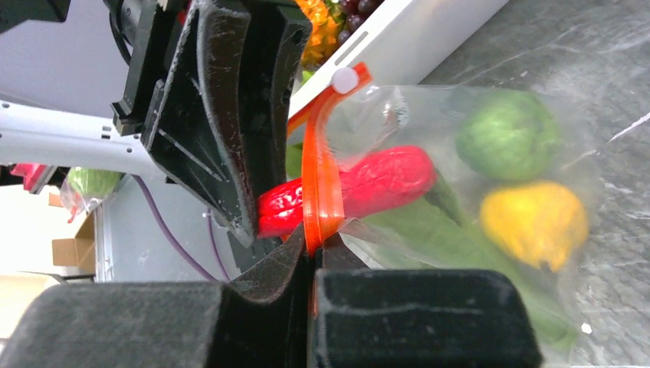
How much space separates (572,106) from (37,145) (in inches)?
20.60

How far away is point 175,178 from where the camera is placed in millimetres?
189

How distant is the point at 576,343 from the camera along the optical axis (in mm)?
266

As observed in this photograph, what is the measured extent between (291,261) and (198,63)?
0.095m

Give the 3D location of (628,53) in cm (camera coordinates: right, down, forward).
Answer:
(26.2, -11.4, 29.1)

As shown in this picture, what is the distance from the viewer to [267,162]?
187 millimetres

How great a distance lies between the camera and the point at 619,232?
0.267m

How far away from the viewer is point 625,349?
250 mm

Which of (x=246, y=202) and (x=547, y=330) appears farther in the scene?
(x=547, y=330)

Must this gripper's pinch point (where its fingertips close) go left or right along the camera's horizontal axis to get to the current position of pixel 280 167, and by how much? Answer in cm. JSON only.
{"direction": "left", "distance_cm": 2.3}

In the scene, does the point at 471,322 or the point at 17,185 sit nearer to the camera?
the point at 471,322

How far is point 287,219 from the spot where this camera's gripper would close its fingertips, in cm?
2.9

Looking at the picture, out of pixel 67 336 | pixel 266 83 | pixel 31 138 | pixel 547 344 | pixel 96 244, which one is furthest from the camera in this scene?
pixel 96 244

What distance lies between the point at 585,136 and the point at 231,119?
30.8 centimetres

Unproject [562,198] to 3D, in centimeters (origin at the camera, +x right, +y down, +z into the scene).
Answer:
(19.5, 1.4, 27.8)

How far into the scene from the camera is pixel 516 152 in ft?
0.971

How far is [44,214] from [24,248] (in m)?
0.313

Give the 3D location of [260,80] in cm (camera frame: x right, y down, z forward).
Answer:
(-3.6, -5.3, 17.3)

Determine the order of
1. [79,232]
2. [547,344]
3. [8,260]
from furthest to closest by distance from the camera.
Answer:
[79,232] > [8,260] > [547,344]

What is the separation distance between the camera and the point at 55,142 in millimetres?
340

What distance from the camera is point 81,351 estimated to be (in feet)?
0.097

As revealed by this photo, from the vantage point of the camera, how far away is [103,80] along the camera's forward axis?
61.7 cm

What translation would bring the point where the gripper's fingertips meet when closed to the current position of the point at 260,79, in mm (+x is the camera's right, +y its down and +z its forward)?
(-31, -72, 23)

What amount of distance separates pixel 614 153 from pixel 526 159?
0.069 m

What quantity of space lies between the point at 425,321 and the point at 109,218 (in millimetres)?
949

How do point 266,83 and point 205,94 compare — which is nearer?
point 205,94

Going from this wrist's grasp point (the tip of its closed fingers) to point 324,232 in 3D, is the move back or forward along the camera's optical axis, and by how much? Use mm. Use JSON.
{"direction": "back", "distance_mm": 40}
